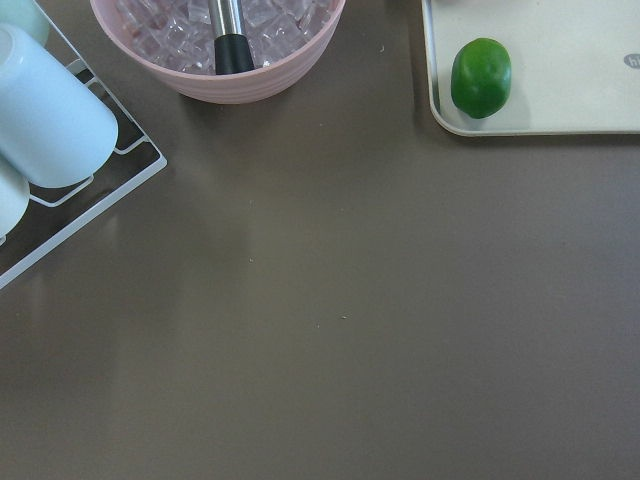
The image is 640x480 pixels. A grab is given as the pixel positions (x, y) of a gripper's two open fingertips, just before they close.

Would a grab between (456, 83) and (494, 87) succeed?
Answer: No

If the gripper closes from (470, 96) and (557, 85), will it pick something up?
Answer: No

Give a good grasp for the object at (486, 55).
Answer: [[436, 84], [513, 86]]

